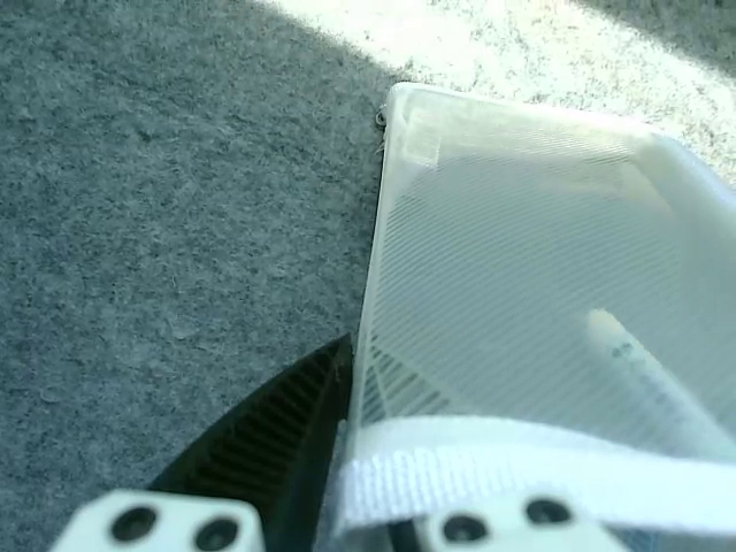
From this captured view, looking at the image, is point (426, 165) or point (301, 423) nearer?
point (301, 423)

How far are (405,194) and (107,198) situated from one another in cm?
13.9

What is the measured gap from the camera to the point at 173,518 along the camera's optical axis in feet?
0.232

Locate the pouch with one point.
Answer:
[518, 265]

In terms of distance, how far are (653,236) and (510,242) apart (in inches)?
2.80

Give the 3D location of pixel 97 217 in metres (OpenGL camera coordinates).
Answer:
(-0.127, 0.026, -0.243)

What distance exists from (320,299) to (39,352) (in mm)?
133

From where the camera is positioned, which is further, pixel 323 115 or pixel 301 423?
pixel 323 115

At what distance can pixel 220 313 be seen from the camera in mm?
252

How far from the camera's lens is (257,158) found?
0.249 meters

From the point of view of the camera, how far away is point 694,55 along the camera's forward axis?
10.68 inches

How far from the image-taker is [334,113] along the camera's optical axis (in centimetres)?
25.2

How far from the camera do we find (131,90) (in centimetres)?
24.1

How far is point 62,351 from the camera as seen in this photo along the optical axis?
246 millimetres

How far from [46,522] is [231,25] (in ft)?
0.836

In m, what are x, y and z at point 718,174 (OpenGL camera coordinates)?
(0.186, 0.053, -0.277)

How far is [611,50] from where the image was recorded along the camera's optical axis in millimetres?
266
